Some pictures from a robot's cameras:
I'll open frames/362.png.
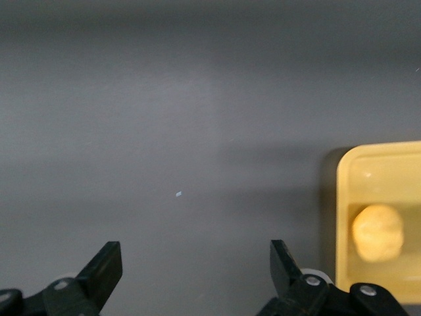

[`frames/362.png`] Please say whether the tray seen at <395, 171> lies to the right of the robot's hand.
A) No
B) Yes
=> B
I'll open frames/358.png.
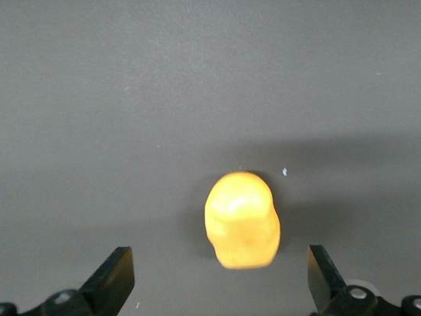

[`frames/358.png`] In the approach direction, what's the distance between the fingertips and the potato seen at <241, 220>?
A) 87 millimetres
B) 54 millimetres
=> B
